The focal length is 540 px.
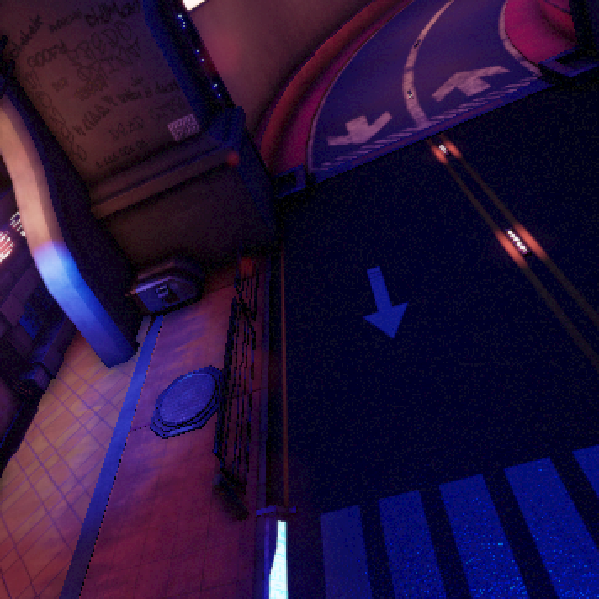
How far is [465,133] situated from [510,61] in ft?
20.5

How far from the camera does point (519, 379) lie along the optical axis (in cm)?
1093

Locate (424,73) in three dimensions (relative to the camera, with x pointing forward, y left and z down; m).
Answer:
(26.04, -6.20, -11.33)

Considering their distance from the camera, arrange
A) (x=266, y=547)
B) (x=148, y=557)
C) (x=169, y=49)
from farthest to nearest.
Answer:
(x=169, y=49)
(x=148, y=557)
(x=266, y=547)

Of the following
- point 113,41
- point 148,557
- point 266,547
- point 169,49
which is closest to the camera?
point 266,547

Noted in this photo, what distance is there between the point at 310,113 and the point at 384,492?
22438mm

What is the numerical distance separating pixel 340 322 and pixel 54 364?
32.5ft

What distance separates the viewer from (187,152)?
1637 centimetres

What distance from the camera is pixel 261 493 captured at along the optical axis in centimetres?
1103

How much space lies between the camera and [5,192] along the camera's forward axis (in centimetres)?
1790

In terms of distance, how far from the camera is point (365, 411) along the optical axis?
1177 centimetres

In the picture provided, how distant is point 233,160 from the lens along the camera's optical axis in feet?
54.0

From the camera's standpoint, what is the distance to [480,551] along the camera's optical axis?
9.03 metres

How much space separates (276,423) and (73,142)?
10955 mm

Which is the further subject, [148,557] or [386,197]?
[386,197]

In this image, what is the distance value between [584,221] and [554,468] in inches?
258

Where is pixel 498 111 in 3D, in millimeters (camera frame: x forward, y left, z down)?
(19528, -7168, -6899)

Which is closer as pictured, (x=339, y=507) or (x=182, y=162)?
(x=339, y=507)

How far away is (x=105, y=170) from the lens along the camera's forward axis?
55.4 feet

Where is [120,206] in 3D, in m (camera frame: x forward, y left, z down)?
(16.91, 5.91, -3.10)

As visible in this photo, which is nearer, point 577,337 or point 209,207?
point 577,337

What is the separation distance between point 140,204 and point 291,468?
10021 millimetres

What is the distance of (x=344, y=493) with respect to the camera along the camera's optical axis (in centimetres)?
1058
